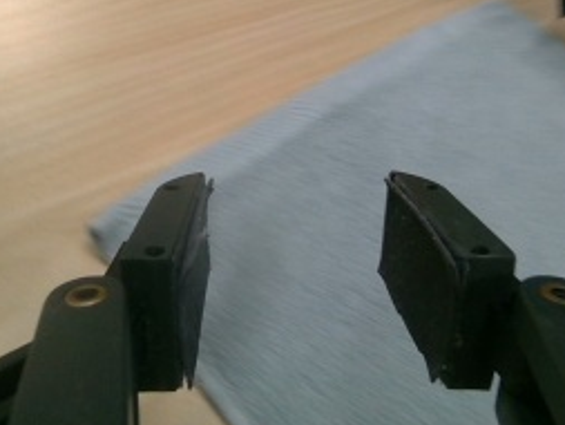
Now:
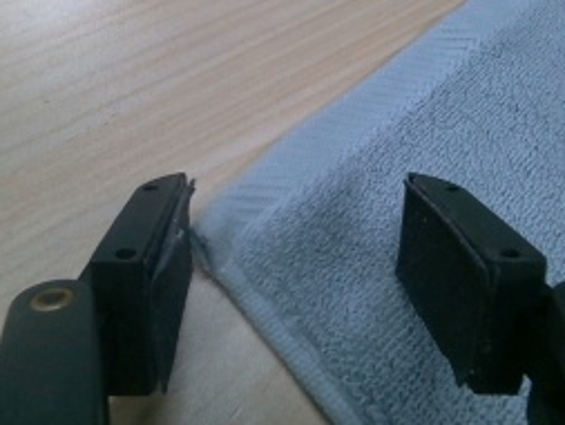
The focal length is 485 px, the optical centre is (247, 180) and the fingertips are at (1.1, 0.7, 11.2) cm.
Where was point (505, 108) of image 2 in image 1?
[332, 155]
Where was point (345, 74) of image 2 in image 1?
[221, 125]
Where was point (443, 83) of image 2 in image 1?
[287, 138]
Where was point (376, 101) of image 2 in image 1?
[238, 147]
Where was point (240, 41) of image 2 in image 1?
[145, 96]
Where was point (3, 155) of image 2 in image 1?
out of view
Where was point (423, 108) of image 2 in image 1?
[270, 154]
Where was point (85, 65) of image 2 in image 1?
[24, 105]
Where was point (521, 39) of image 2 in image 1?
[350, 111]
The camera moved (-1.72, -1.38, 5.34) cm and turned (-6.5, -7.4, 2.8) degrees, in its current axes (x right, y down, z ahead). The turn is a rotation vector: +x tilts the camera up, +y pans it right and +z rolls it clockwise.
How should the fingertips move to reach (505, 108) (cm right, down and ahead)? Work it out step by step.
Match in image 1: (332, 155)
Lens distortion: small
With the camera's turn undone = (332, 155) rotated by (6.5, 7.4, -2.8) degrees = (397, 92)
Disparity in x = 397 - 505 = -108 px
Pixels from centre = 397 - 247 = 150 px
Depth = (focal length × move right - pixels from centre × move ahead) / disparity = (485 × (-1.72) - 150 × 5.34) / (-108) = (-834.2 - 801) / (-108) = -1635.2 / (-108) = 15.1 cm
Right of the camera = (x - centre x) × depth / focal length = (505 - 247) × 15.1 / 485 = 8.0 cm
Down from the camera = (y - centre y) × depth / focal length = (108 - 180) × 15.1 / 485 = -2.2 cm
From the fingertips = (right, down, depth) - fingertips = (8.0, -2.2, 15.1) - (1.1, 0.7, 11.2) = (6.9, -2.9, 3.9) cm
Between the fingers? no
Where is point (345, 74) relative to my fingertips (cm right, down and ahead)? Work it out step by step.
Match in image 1: (221, 125)
Lens distortion: small
With the camera's turn undone = (221, 125) rotated by (6.5, 7.4, -2.8) degrees = (280, 68)
Disparity in x = 280 - 345 = -65 px
Pixels from centre = 280 - 247 = 33 px
Depth = (focal length × move right - pixels from centre × move ahead) / disparity = (485 × (-1.72) - 33 × 5.34) / (-65) = (-834.2 - 176.22) / (-65) = -1010.42 / (-65) = 15.5 cm
Right of the camera = (x - centre x) × depth / focal length = (345 - 247) × 15.5 / 485 = 3.1 cm
Down from the camera = (y - centre y) × depth / focal length = (74 - 180) × 15.5 / 485 = -3.4 cm
From the fingertips = (right, down, depth) - fingertips = (3.1, -3.4, 15.5) - (1.1, 0.7, 11.2) = (2.0, -4.1, 4.3) cm
Between the fingers? no
